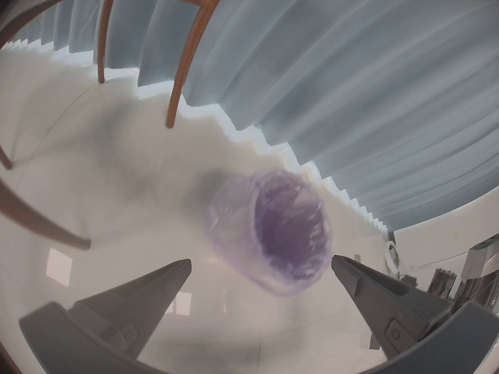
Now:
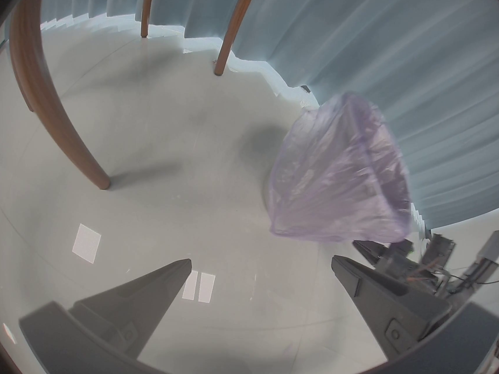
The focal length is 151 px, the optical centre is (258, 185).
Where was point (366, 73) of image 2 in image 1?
[308, 116]
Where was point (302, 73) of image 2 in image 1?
[249, 118]
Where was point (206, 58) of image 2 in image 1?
[159, 106]
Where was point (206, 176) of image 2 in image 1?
[161, 231]
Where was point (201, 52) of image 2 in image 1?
[155, 97]
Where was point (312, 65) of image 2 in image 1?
[258, 111]
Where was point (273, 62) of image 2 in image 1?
[223, 106]
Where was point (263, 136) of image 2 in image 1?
[210, 186]
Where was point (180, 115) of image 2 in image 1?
[136, 176]
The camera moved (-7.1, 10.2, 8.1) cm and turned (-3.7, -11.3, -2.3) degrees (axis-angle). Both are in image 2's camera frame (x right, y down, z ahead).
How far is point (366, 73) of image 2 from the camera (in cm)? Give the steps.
In image 1: (308, 116)
Lens distortion: too large to triangulate
Estimated depth ≈ 36.2 cm
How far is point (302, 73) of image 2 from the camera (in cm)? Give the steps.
In image 1: (249, 118)
Lens distortion: too large to triangulate
Estimated depth ≈ 43.6 cm
